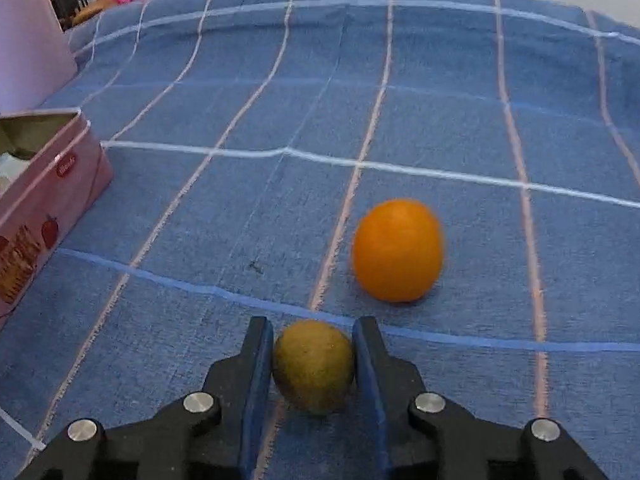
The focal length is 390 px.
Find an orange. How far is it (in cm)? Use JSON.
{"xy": [397, 241], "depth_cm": 13.1}
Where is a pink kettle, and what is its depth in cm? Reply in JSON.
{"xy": [11, 45], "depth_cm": 29.3}
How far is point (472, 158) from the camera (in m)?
0.199
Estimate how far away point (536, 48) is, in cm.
23.9
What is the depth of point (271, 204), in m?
0.188
